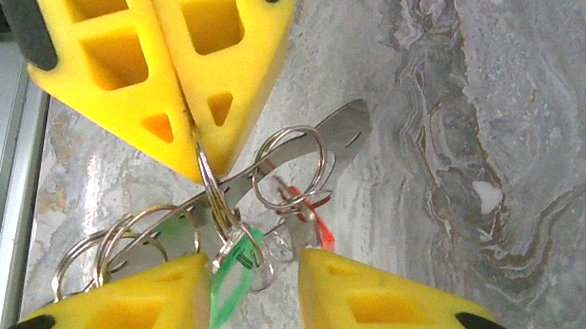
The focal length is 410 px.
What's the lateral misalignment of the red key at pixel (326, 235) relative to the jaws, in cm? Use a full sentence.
Relative to the jaws, the side-to-side position of the red key at pixel (326, 235) is 4.5 cm to the right.
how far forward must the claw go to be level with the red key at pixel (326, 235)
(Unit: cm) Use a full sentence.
The approach depth from the fingertips to the red key at pixel (326, 235) is about 12.4 cm.
